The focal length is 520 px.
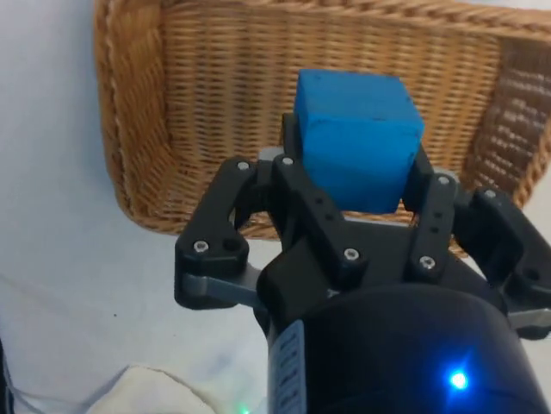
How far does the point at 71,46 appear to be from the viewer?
360 mm

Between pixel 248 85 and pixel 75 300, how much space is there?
0.968ft

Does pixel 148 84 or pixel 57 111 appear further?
pixel 57 111

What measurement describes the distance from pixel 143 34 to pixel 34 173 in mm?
168

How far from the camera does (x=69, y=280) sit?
50.5 cm

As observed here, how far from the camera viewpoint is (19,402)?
2.082 feet

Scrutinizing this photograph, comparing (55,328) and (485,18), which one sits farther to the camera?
(55,328)

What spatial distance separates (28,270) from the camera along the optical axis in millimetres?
494

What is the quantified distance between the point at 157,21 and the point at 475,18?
0.631ft

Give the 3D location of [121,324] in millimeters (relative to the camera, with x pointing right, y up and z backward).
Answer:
(-162, -113, -548)

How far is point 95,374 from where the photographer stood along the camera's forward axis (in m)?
0.60

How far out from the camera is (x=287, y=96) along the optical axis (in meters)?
0.37

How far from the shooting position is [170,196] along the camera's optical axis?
401mm

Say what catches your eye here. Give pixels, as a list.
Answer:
- block (358, 138)

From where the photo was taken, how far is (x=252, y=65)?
0.36 m

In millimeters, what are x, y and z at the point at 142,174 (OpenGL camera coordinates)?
(-97, 30, -376)

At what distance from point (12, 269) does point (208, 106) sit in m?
0.26

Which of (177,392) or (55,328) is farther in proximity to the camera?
(177,392)
